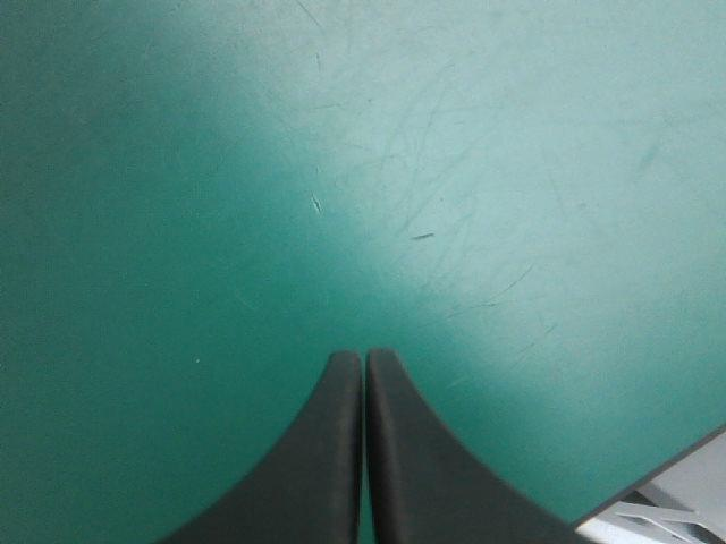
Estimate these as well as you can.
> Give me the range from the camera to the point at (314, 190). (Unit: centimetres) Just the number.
24.6
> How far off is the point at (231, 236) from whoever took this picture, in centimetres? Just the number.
24.9
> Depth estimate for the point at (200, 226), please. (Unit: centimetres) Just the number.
25.1
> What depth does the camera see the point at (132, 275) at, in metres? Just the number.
0.253
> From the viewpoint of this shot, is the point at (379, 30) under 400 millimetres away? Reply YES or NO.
YES
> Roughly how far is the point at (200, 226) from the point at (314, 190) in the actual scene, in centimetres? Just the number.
5.4
